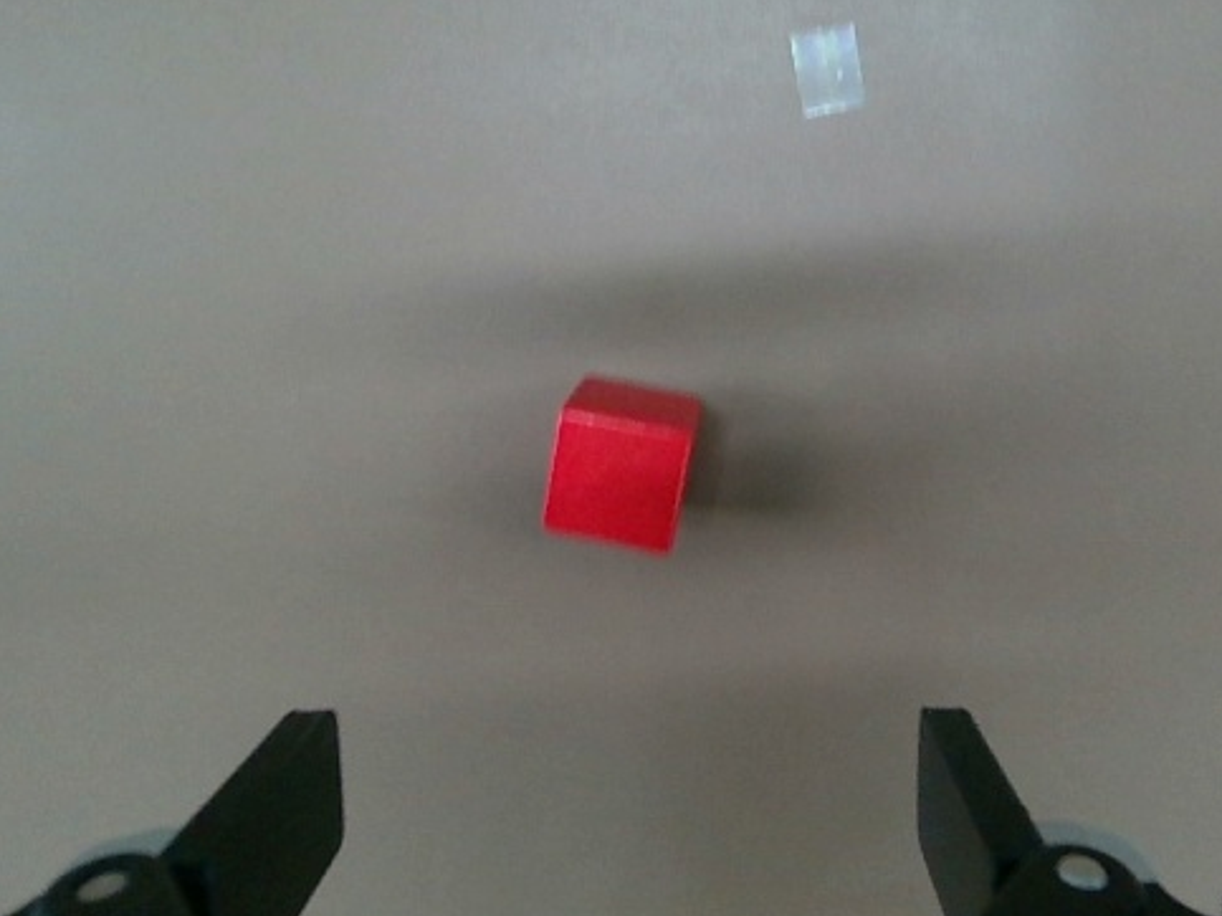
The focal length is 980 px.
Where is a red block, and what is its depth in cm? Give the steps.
Pixel: (621, 456)
Endpoints: (604, 540), (636, 386)
Apparent span = √((636 − 604)² + (540 − 386)²) = 157 px
True span ≈ 6.0 cm
Depth = focal length × true span / apparent span = 980 × 6.0 / 157 = 37.5 cm
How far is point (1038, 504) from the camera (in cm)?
39.2
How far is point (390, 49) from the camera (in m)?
0.371
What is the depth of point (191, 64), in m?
0.377
